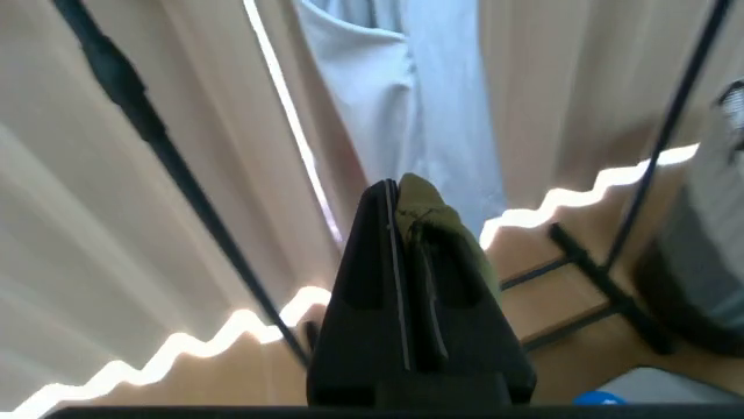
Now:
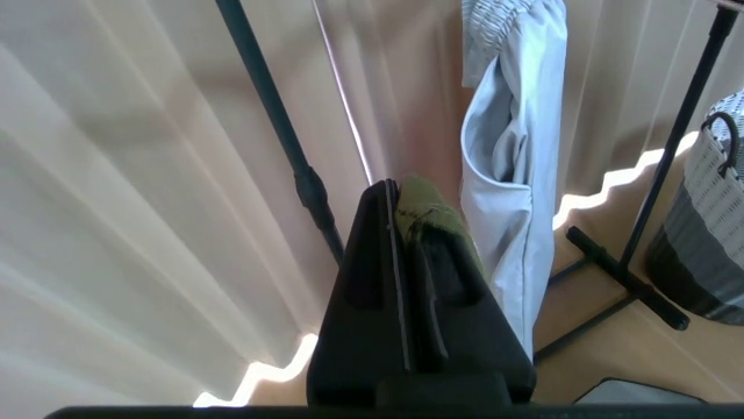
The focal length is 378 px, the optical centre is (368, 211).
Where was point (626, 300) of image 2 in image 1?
[604, 312]
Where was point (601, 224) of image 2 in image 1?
[591, 224]
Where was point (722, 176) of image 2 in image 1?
[730, 163]
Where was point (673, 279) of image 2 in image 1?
[662, 293]
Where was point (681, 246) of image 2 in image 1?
[675, 252]
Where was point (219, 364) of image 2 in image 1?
[123, 327]
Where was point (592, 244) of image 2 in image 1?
[575, 244]
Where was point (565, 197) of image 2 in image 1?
[552, 191]
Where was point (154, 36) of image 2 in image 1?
out of view
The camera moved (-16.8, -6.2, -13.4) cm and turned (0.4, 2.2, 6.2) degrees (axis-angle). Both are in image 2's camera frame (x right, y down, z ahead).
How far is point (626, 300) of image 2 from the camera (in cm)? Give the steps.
Same point in image 1: (604, 312)
Lens distortion: small
Corrected for the turn = (604, 312) rotated by (-0.4, -2.2, -6.2) degrees = (594, 288)
Parallax in x = 594 - 626 = -32 px
Pixels from centre = 594 - 368 = 226 px
Depth = (focal length · move right - pixels from centre · move ahead) / parallax = (378 · (-16.8) - 226 · (-13.4)) / (-32) = (-6350.4 - (-3028.4)) / (-32) = -3322 / (-32) = 103.8 cm
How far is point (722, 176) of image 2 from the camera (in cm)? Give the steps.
Same point in image 1: (730, 163)
Lens distortion: small
Corrected for the turn = (730, 163) rotated by (-0.4, -2.2, -6.2) degrees = (696, 131)
Parallax in y = 131 - 176 = -45 px
Pixels from centre = 131 - 211 = -80 px
Depth = (focal length · move down - pixels from centre · move ahead) / parallax = (378 · (-6.2) - (-80) · (-13.4)) / (-45) = (-2343.6 - 1072) / (-45) = -3415.6 / (-45) = 75.9 cm
